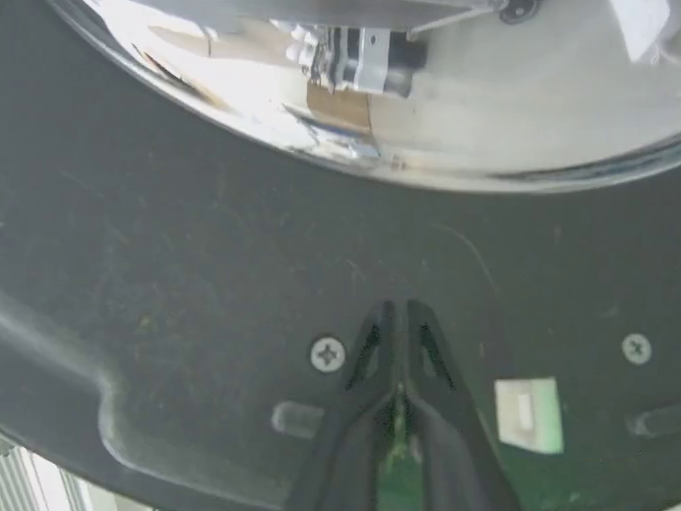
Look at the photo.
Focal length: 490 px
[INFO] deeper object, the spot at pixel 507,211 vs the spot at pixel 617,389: spot at pixel 507,211
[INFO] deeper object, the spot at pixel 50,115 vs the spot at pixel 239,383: spot at pixel 50,115
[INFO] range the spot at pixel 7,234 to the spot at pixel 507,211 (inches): 5.4
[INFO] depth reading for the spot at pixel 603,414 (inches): 4.8
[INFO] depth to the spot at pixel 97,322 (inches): 4.9
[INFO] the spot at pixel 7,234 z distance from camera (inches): 5.1
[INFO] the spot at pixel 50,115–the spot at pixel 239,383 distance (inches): 3.6
